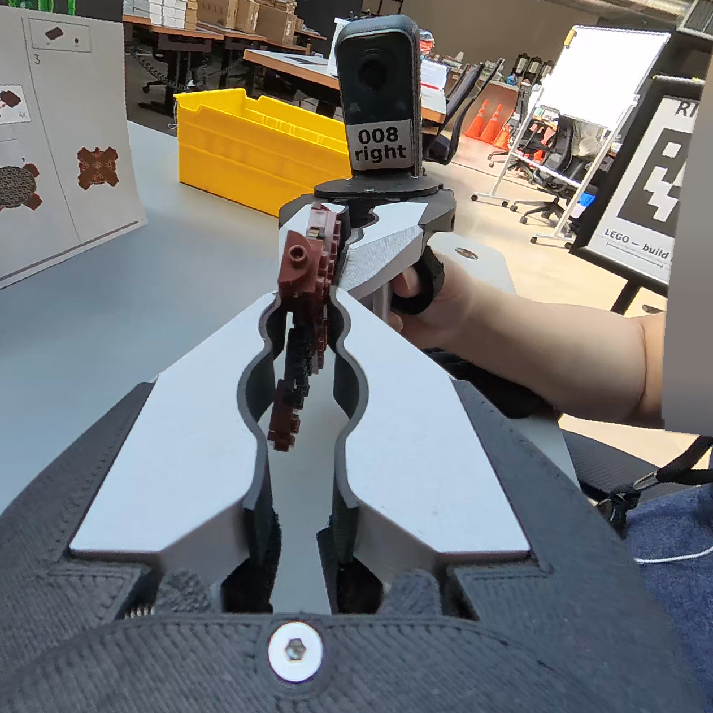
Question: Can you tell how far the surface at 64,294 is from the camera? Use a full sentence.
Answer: The distance between the lens and the surface at 64,294 is 320 mm.

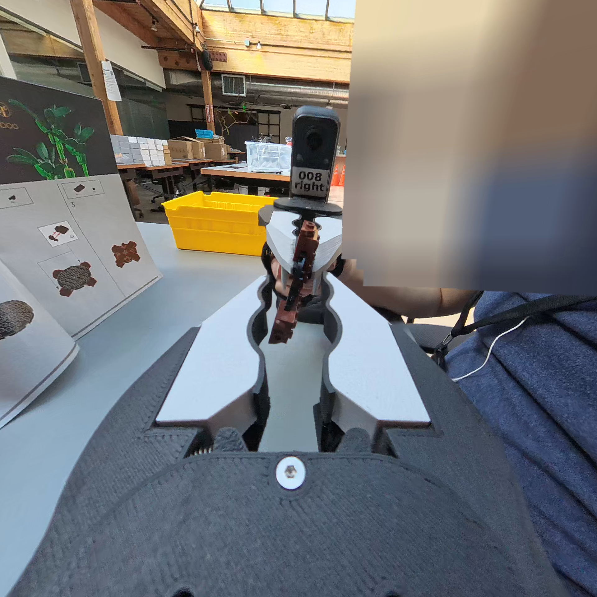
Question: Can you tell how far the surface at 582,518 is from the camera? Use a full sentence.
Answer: The distance between the lens and the surface at 582,518 is 163 mm.

